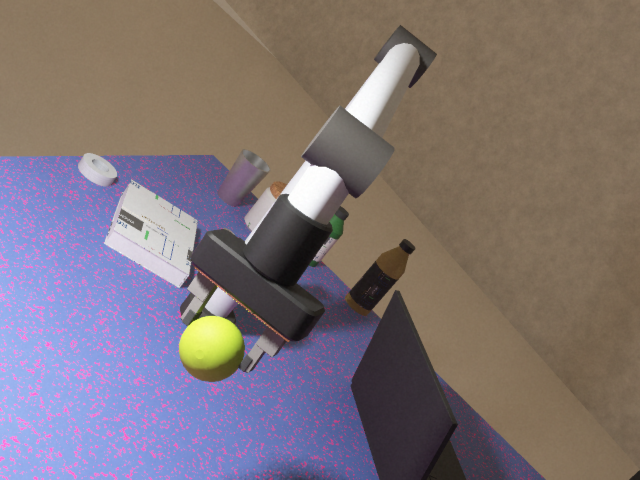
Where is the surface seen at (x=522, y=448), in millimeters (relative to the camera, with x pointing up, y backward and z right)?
(-874, -3808, 849)

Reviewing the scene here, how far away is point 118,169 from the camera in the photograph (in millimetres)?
1593

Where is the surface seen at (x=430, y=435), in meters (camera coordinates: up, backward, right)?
(-0.263, -1.222, 0.149)

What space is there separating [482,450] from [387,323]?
38.2 cm

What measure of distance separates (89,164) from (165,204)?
14.0cm

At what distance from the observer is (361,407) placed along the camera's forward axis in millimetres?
1450

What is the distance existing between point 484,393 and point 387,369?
108.08 inches

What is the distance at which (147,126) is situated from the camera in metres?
3.943

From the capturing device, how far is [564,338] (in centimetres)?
490.6

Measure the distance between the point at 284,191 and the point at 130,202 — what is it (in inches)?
11.46

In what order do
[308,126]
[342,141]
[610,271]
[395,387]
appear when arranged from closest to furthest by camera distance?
[342,141], [395,387], [610,271], [308,126]

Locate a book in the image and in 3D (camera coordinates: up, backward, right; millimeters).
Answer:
(153, 233), at (10, -1422, -261)

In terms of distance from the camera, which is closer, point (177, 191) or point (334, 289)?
point (177, 191)

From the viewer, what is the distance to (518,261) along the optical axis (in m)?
5.139

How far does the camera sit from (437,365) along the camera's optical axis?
392.6 cm

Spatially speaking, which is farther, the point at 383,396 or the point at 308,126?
the point at 308,126

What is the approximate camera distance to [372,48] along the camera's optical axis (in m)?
6.011

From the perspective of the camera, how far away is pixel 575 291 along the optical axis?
193.21 inches
